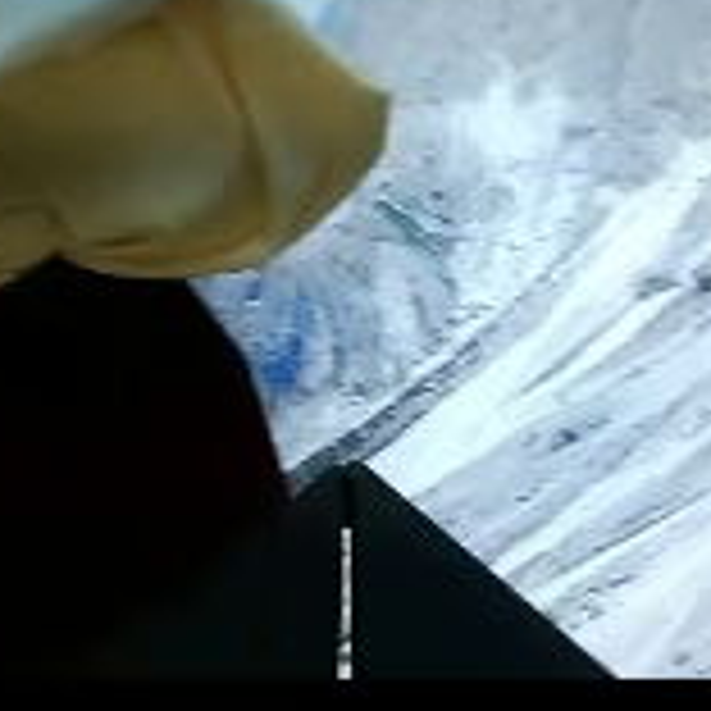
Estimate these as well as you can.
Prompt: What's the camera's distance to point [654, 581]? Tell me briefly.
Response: Close to 44.1 cm.

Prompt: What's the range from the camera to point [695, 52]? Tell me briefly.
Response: About 44.8 cm from the camera.

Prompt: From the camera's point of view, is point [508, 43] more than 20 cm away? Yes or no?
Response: yes

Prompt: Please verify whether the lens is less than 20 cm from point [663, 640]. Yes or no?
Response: no

